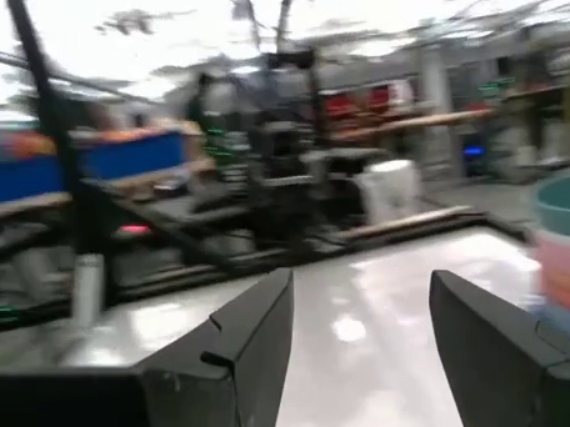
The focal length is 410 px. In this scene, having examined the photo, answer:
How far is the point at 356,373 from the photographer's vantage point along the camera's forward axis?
382 mm

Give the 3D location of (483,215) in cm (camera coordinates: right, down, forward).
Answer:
(39.4, 0.3, 77.0)

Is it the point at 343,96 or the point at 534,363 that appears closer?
the point at 534,363

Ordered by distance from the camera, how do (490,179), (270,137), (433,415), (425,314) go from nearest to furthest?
1. (433,415)
2. (425,314)
3. (270,137)
4. (490,179)

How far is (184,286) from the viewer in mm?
762

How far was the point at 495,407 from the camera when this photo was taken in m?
0.068

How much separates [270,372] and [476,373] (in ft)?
0.134

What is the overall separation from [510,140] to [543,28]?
136.8 centimetres

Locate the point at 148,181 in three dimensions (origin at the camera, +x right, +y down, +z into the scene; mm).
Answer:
(-686, -161, 2120)

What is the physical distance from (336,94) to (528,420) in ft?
15.645

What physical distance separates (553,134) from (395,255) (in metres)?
4.033

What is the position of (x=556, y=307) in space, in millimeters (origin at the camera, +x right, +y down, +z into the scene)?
(216, 75, 301)

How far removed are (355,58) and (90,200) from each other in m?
4.346

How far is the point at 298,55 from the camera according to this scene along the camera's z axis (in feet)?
4.708

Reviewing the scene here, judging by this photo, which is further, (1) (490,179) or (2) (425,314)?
(1) (490,179)

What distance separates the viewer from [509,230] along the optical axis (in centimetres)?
68.7

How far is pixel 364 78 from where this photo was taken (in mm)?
4591

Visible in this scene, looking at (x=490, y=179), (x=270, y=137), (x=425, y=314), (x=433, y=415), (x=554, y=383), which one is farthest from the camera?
(x=490, y=179)

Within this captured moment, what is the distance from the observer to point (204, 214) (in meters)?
1.102

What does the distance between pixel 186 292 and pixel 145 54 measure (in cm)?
398.3

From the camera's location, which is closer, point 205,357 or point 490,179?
point 205,357

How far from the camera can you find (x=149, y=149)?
210.7 centimetres

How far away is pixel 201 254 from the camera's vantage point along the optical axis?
0.781 m
